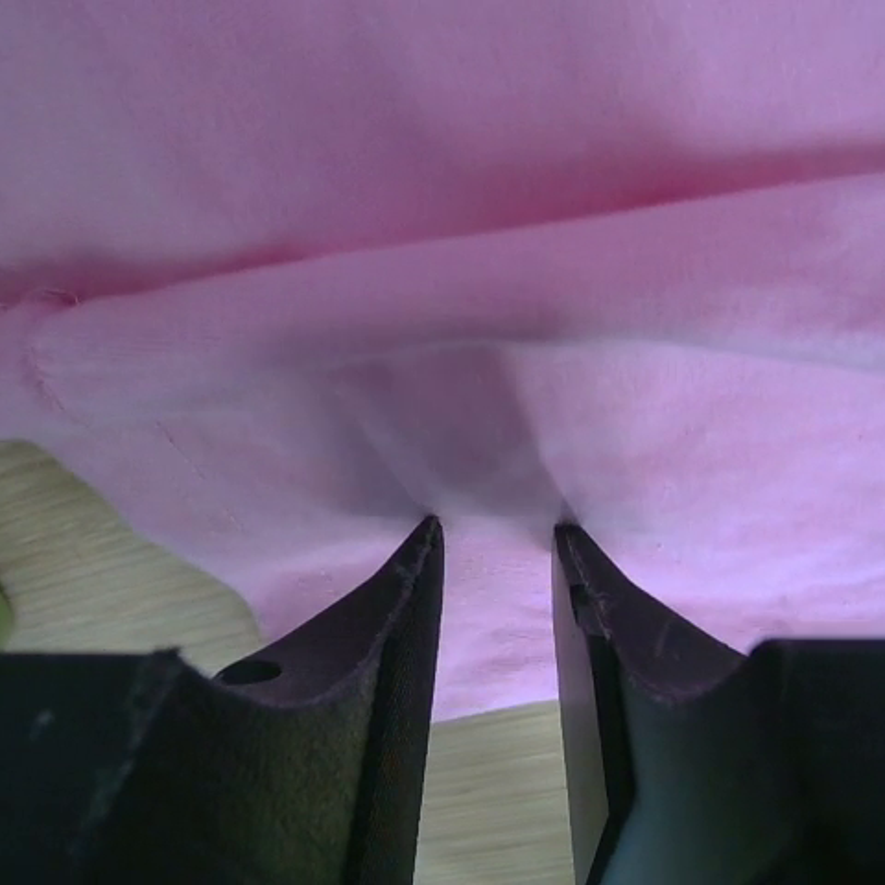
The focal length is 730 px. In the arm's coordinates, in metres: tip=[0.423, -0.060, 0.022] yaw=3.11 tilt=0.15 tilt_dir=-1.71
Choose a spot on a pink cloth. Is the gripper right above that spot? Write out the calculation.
Pink cloth: at (731, 281)
Spot straight below the gripper: (501, 525)
Offset right in the image ≈ 0.034 m
Offset up in the image ≈ 0.061 m
Image right, in the arm's axes = (cos(yaw), sin(yaw)) = (cos(3.11), sin(3.11)) = (-1.000, 0.032)
Image up, in the arm's axes = (-sin(yaw), cos(yaw)) = (-0.032, -1.000)
Move = offset right · image right + offset up · image up = 0.034 · (-1.000, 0.032) + 0.061 · (-0.032, -1.000) = (-0.036, -0.060) m
Target = tip + move = (0.423, -0.060) + (-0.036, -0.060) = (0.387, -0.120) m
Length of the move = √((-0.036)² + (-0.060)²) = 0.070 m
Lined up (within 0.02 m)? 0.070 ≥ 0.02, so no
